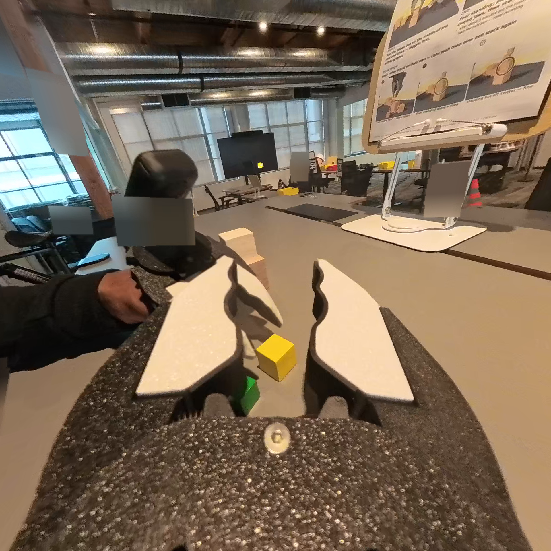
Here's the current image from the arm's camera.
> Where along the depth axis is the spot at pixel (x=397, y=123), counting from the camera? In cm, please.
46.8cm.
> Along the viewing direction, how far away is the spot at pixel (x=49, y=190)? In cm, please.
441.0cm.
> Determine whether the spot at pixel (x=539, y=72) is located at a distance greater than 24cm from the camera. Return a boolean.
True
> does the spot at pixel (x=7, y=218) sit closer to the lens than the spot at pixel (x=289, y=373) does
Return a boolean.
False
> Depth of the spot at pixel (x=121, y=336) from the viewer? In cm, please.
29.7cm.
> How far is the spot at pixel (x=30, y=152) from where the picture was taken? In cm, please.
415.0cm.
